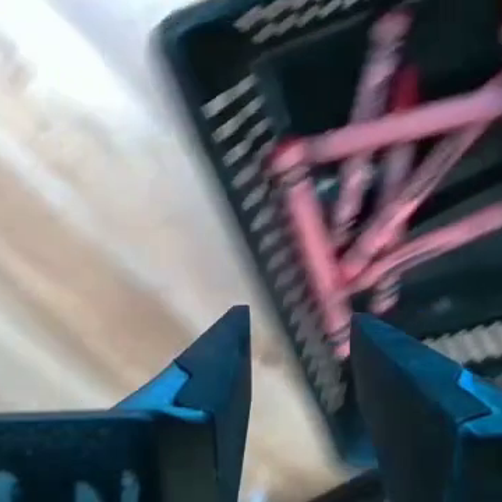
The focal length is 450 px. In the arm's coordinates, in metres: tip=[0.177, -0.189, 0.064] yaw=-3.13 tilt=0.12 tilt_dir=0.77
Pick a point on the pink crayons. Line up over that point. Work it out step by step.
Pink crayons: at (400, 154)
Spot straight below the gripper: (313, 259)
Gap right in the image ~ 0.027 m
Gap up in the image ~ 0.029 m
Image right, in the arm's axes = (cos(yaw), sin(yaw)) = (cos(-3.13), sin(-3.13)) = (-1.000, -0.012)
Image up, in the arm's axes = (-sin(yaw), cos(yaw)) = (0.012, -1.000)
Move = gap right * image right + gap up * image up = 0.027 * (-1.000, -0.012) + 0.029 * (0.012, -1.000) = (-0.027, -0.029) m
New position = tip + move = (0.177, -0.189) + (-0.027, -0.029) = (0.150, -0.218) m
Length of the move = sqrt((-0.027)**2 + (-0.029)**2) = 0.040 m
Lined up to begin with (within 0.02 m)? 0.040 >= 0.02, so no
